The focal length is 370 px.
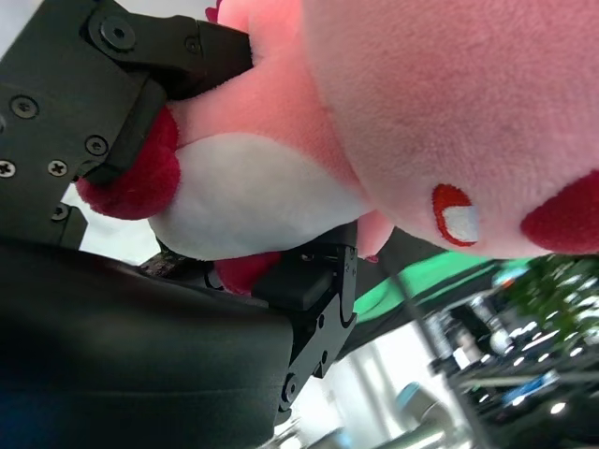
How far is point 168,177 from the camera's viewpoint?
80 mm

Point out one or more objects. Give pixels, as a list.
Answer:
- doll [421,104]

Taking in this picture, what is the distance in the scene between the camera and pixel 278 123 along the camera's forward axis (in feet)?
0.26

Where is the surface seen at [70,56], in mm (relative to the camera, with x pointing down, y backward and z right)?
(-30, -63, -40)

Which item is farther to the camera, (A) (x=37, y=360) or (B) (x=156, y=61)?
(B) (x=156, y=61)

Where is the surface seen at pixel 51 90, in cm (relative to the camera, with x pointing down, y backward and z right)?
(-2.3, -6.1, -4.2)

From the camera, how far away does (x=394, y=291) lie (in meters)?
0.71

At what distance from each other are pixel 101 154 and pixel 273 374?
0.06 metres

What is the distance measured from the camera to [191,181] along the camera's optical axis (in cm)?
8.6

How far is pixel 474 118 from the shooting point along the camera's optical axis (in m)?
0.06

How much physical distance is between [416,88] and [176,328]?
0.192 ft

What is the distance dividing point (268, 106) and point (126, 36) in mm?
30

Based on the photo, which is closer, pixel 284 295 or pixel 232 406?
pixel 232 406

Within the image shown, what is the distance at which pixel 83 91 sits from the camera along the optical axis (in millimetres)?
65

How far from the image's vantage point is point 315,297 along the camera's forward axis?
11.4cm

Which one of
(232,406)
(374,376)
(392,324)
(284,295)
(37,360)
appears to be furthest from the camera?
(374,376)

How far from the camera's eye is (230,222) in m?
0.09

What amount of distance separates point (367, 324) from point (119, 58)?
89.0 cm
